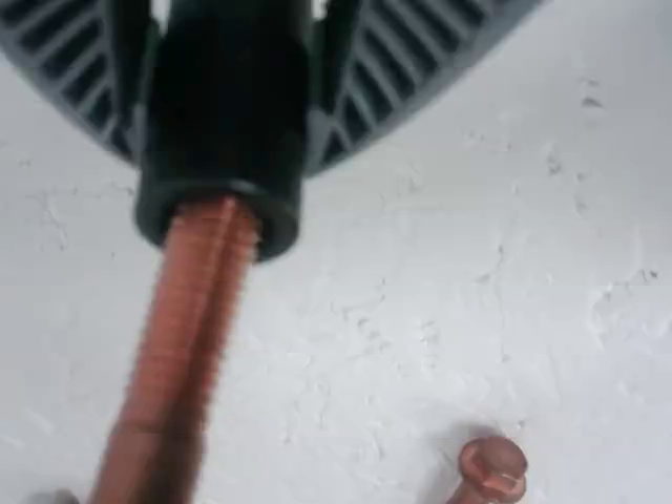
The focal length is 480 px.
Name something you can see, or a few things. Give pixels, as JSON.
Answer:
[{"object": "black sleeve", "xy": [221, 156]}]

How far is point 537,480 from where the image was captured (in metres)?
0.211
